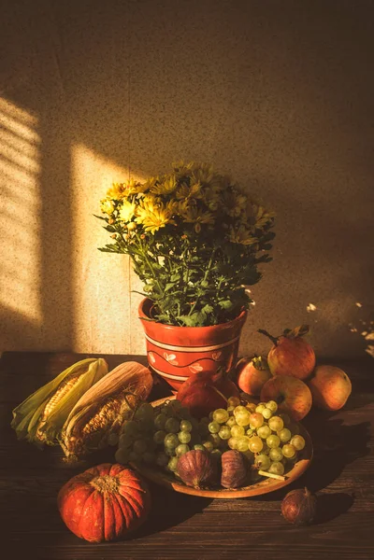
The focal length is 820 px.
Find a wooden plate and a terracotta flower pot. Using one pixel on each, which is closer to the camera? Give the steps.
Wooden plate: at (233, 492), depth ≈ 109.6 cm
Terracotta flower pot: at (189, 346), depth ≈ 128.8 cm
Comparison: 109.6 < 128.8
Answer: wooden plate
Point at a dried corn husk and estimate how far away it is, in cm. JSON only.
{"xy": [105, 409], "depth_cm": 123.1}
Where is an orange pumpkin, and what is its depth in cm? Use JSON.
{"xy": [104, 502], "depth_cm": 105.3}
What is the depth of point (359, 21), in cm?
136.6
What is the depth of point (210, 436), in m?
1.161
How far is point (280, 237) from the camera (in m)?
1.478
